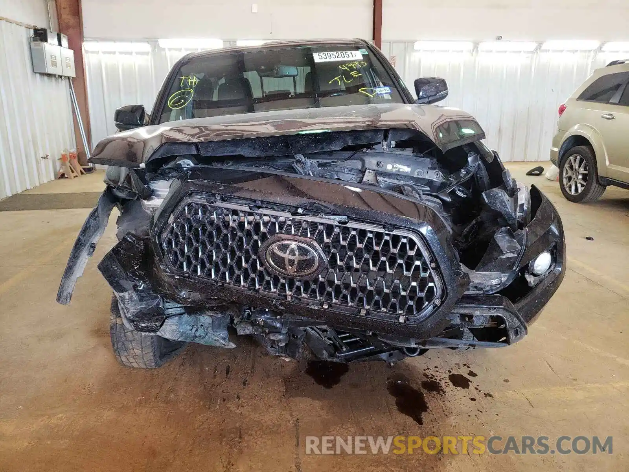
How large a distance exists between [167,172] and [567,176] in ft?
18.8

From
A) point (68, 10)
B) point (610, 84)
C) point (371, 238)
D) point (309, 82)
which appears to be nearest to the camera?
point (371, 238)

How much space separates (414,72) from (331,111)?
8.03m

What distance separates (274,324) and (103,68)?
898cm

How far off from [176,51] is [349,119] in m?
8.24

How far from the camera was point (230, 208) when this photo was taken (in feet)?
5.16

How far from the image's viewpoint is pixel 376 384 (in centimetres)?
223

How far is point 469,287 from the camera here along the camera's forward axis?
5.35ft

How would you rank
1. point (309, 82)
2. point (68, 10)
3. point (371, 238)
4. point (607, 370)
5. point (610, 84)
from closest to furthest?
point (371, 238) → point (607, 370) → point (309, 82) → point (610, 84) → point (68, 10)

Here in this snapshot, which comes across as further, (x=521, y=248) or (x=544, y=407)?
(x=544, y=407)

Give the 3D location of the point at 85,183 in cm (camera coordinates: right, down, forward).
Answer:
(-394, -90, 789)

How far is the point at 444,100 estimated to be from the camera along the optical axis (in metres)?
9.91

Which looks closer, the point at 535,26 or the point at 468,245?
the point at 468,245

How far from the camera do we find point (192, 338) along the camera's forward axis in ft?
6.73

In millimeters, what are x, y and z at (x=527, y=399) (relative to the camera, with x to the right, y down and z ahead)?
(982, 755, 2115)

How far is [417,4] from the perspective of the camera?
29.6 feet

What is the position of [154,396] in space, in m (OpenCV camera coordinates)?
(-0.75, 0.76, 2.16)

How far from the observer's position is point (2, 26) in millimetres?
6746

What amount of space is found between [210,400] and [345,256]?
1099 millimetres

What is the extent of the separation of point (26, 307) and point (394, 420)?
259 cm

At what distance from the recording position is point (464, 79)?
9477mm

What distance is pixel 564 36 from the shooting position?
9.40m

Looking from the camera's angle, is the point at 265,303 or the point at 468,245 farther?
the point at 468,245
